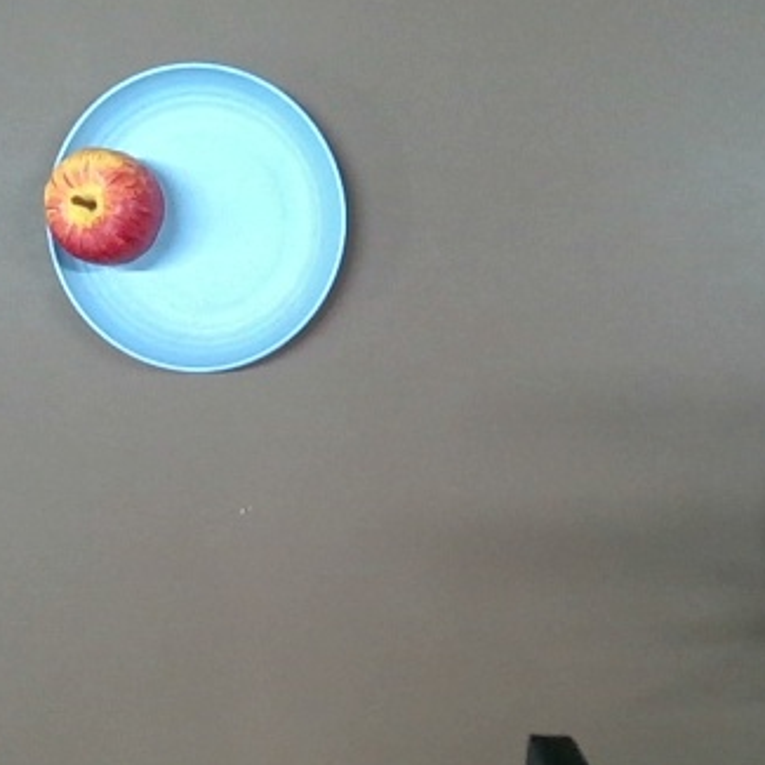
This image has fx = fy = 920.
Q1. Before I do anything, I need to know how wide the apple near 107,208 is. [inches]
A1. 2.9 inches

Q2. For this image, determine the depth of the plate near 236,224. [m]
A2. 0.618 meters

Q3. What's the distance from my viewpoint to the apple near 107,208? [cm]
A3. 56.7 centimeters

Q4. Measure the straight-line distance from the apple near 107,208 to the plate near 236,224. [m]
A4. 0.092 meters

